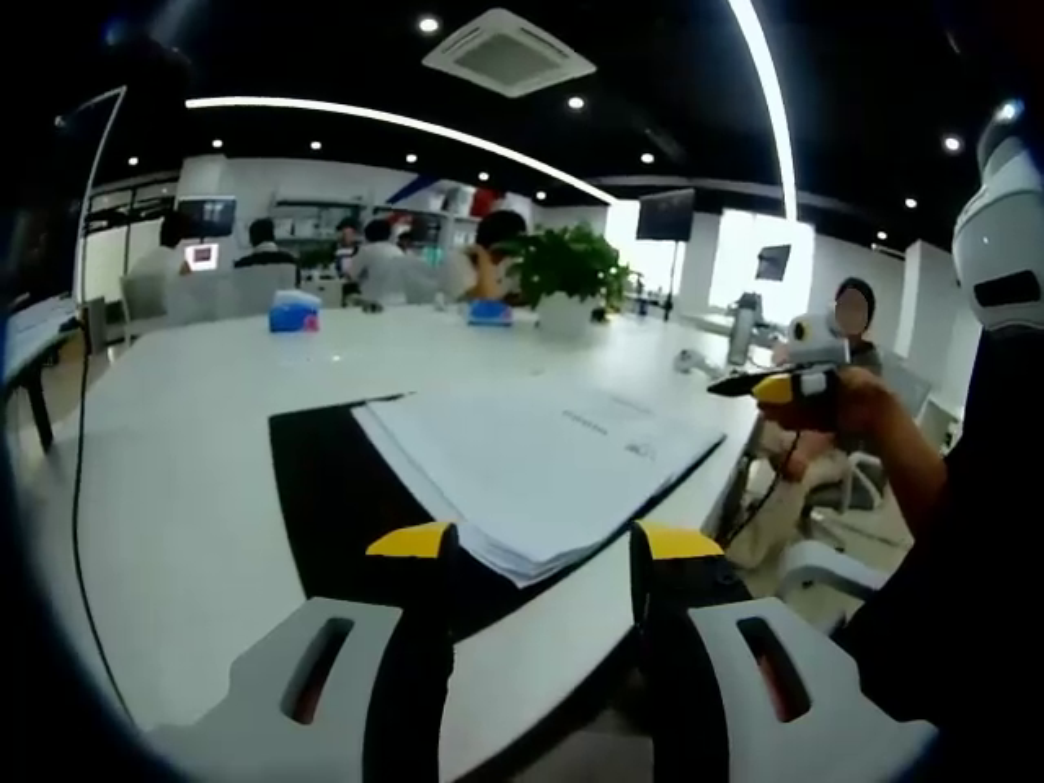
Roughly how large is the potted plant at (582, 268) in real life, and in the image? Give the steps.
Physical span ≈ 26.6 cm
Opposite edges: (525, 301), (616, 250)
Span in the image = √((616 − 525)² + (301 − 250)²) = 104 px
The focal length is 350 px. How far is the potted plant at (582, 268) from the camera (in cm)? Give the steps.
Distance = focal length × physical span / span in the image = 350 × 26.6 / 104 = 89.5 cm
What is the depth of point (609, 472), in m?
0.30
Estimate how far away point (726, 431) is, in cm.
44.6
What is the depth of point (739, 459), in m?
0.38
